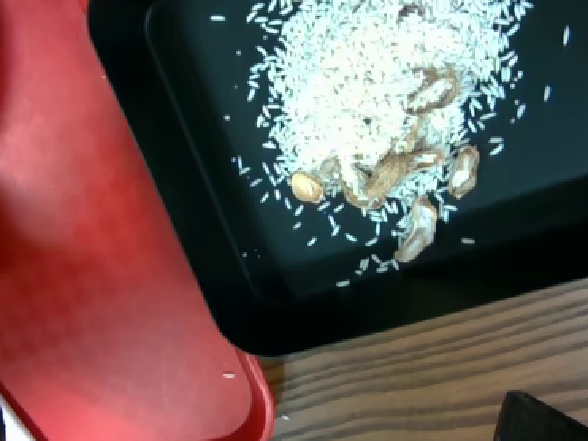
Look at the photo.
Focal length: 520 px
<question>What distance separates the point at column 287, row 65 from the camera? A rough figure will do.</question>
<answer>0.24 meters.</answer>
<question>The point at column 156, row 72 — depth? A rough figure will do.</question>
<answer>0.25 meters.</answer>
<question>From the point at column 287, row 65, how far is the point at column 156, row 72? A rough figure will do.</question>
<answer>0.06 meters.</answer>
<question>The point at column 547, row 370 — depth? A rough figure will do.</question>
<answer>0.27 meters.</answer>
<question>i need the depth for the point at column 533, row 226
A rough figure will do.</question>
<answer>0.25 meters.</answer>
<question>Which of the point at column 576, row 126 and the point at column 5, row 173 is at the front, depth-wise?</question>
<answer>The point at column 576, row 126.</answer>
<question>Please tell me the depth of the point at column 444, row 202 as seen from the camera. A rough figure will do.</question>
<answer>0.25 meters.</answer>
